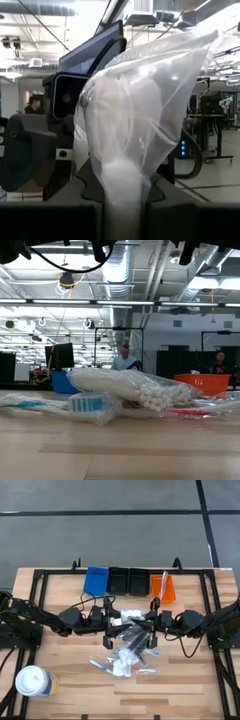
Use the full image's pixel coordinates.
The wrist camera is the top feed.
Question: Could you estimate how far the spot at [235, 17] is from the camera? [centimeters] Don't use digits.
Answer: Four hundred seventeen centimetres

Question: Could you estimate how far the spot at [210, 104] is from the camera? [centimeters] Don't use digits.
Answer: Four hundred forty-three centimetres

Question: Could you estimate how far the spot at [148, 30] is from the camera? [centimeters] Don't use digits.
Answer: Four hundred twenty-two centimetres

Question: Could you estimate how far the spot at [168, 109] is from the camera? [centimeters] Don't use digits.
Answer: Nine centimetres

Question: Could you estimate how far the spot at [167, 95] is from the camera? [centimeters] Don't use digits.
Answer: Nine centimetres

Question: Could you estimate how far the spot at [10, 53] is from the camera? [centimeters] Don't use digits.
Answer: Four hundred forty-one centimetres

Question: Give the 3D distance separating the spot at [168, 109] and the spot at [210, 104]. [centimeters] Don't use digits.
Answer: Four hundred sixty-seven centimetres

